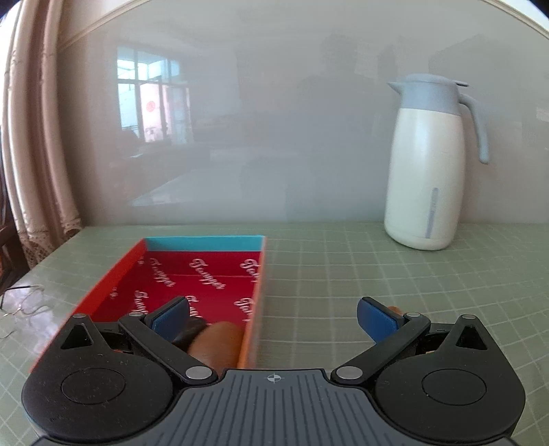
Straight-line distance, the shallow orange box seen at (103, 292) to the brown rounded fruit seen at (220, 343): 15.2 cm.
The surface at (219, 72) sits 40.0 cm from the camera.
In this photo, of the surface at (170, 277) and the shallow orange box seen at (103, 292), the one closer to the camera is the shallow orange box seen at (103, 292).
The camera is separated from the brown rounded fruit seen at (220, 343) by 17.3 cm.
